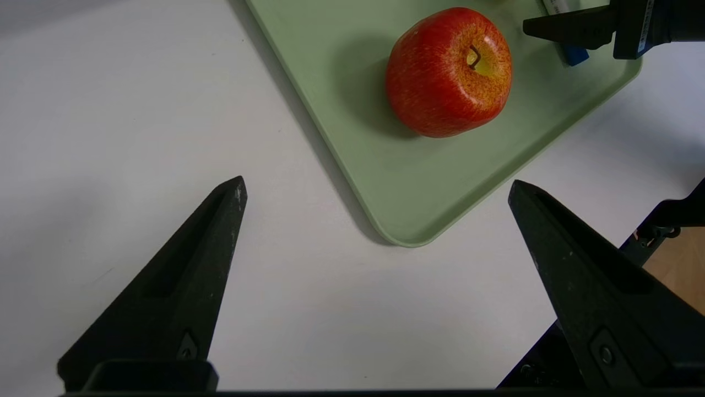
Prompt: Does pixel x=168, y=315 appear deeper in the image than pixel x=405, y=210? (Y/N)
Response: N

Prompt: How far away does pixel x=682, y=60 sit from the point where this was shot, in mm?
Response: 432mm

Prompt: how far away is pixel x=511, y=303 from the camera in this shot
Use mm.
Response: 299mm

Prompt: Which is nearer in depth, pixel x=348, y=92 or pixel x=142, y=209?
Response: pixel x=142, y=209

